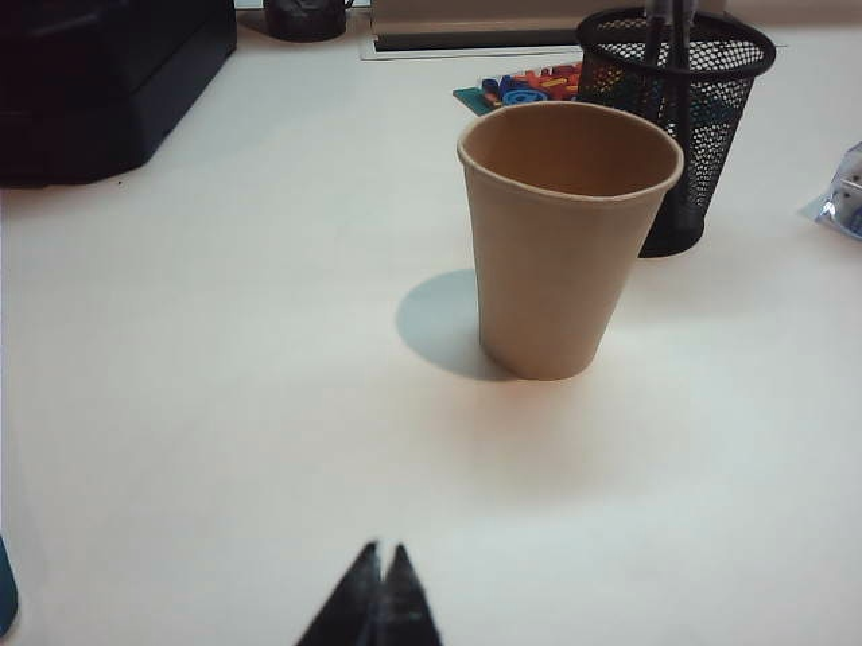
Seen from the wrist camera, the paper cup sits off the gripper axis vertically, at 0.9 centimetres up.
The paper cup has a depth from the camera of 19.7 centimetres.
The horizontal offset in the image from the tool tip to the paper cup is 4.9 centimetres right.
